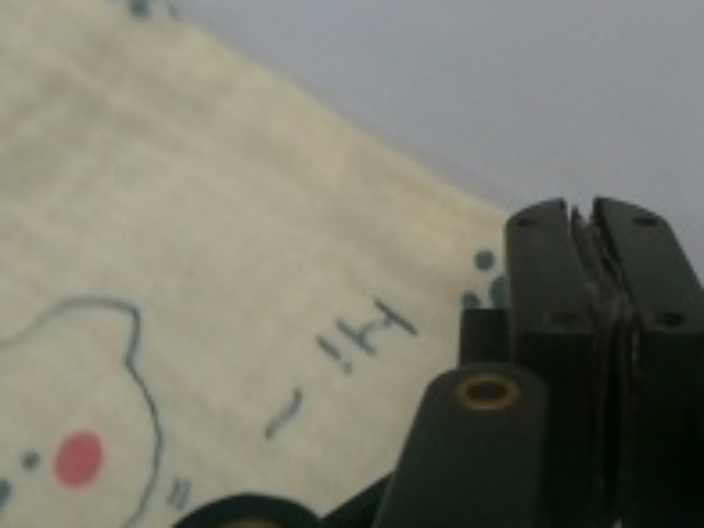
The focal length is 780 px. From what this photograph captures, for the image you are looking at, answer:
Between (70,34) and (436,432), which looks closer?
(436,432)

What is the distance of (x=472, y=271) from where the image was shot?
0.122m

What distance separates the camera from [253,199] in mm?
153

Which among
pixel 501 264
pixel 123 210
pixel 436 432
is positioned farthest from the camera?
pixel 123 210

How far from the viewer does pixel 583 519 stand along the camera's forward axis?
80 millimetres

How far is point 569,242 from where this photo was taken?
0.093m

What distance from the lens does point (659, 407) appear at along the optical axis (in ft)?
0.241

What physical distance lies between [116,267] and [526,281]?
9.1 cm

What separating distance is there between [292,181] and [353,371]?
0.132 ft

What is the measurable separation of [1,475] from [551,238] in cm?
9.9

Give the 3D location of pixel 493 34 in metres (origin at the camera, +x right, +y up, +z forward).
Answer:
(0.029, 0.048, 0.157)

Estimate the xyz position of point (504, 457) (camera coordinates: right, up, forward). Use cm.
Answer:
(1.2, -1.6, 6.3)

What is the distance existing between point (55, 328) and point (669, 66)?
4.88 inches

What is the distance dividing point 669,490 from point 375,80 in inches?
4.20

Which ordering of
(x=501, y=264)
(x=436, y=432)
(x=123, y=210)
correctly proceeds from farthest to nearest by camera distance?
(x=123, y=210) → (x=501, y=264) → (x=436, y=432)

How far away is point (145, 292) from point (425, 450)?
9.5 centimetres

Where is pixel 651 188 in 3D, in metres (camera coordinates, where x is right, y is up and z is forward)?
(0.054, 0.014, 0.134)

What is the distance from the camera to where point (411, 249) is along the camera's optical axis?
140 millimetres

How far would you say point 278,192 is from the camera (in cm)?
15.2

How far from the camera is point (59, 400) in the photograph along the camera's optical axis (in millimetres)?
144

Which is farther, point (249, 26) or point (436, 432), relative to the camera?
point (249, 26)

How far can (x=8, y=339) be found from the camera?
0.498 ft

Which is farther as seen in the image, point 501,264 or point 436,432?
point 501,264
